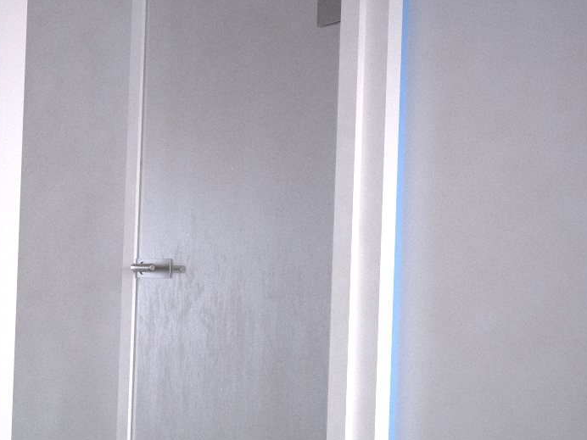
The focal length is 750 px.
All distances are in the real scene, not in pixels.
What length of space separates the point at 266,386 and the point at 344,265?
1.38 feet

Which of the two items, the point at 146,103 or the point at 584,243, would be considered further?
the point at 146,103

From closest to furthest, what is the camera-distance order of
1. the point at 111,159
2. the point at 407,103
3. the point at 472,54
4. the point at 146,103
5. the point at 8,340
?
the point at 8,340 < the point at 472,54 < the point at 407,103 < the point at 146,103 < the point at 111,159

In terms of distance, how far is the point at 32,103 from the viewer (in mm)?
3400

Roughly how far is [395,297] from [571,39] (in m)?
0.71

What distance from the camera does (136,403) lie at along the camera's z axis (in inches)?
93.5

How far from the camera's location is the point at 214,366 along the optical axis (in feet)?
7.08

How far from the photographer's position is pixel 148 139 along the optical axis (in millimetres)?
2440

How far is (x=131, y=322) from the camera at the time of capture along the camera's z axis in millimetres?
2407

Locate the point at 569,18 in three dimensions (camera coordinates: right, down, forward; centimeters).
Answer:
(59, -43, 166)

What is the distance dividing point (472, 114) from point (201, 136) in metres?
0.84

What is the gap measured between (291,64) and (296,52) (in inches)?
1.3

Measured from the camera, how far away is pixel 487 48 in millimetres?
1789

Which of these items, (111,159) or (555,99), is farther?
(111,159)

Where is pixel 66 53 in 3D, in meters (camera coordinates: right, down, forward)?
(-0.96, -0.70, 3.21)

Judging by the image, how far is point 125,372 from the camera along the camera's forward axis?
2.40 metres

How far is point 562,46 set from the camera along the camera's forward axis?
166 centimetres

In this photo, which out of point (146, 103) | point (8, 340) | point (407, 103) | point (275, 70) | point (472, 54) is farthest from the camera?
point (146, 103)

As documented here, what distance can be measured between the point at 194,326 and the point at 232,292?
7.4 inches

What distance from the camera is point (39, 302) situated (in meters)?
3.23

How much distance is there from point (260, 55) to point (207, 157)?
0.34 metres

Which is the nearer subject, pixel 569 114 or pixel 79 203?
pixel 569 114

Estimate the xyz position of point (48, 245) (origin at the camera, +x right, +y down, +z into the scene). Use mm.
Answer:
(-1052, 109, 3203)
